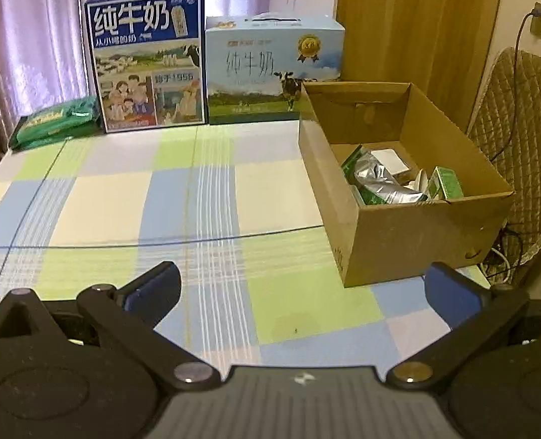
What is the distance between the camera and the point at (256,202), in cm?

56.6 centimetres.

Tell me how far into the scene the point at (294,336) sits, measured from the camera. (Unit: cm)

39.7 centimetres.

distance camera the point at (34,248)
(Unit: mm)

473 millimetres.

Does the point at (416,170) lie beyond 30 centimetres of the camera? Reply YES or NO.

YES.

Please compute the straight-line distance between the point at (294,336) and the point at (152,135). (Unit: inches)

19.6 inches.

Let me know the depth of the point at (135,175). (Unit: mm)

608 millimetres.

